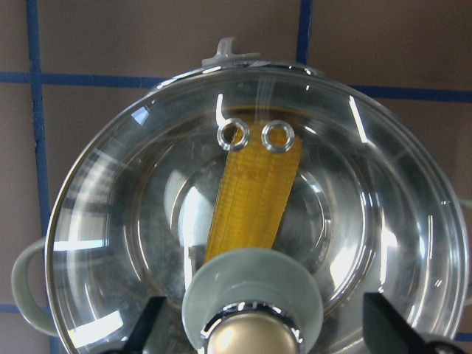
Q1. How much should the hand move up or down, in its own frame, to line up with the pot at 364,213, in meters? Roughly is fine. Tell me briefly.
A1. Move 0.02 m up.

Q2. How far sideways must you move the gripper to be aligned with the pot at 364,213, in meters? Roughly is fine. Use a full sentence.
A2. Compared with the fingertips, the pot at 364,213 sits off to the side by 0.08 m to the right.

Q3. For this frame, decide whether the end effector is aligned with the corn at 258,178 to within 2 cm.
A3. no

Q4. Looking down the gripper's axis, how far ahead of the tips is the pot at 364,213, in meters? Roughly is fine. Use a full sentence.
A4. The axial distance from the jaws to the pot at 364,213 is 0.10 m.

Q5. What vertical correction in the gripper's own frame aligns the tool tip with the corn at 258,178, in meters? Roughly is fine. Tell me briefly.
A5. Move the gripper 0.05 m up.

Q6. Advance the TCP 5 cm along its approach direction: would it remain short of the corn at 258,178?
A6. yes

